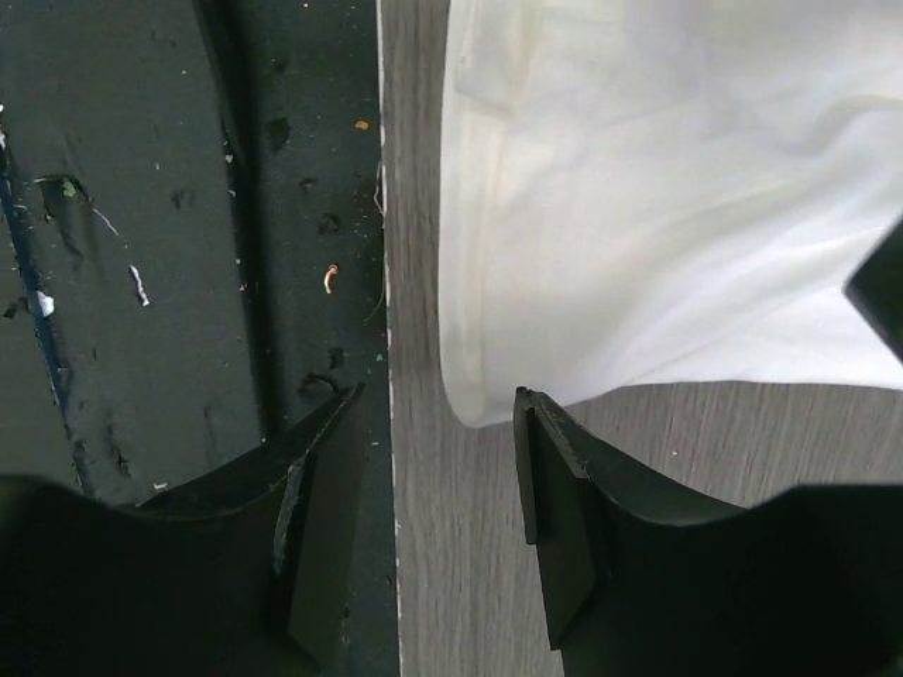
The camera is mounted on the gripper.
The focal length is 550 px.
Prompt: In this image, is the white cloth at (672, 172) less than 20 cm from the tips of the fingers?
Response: yes

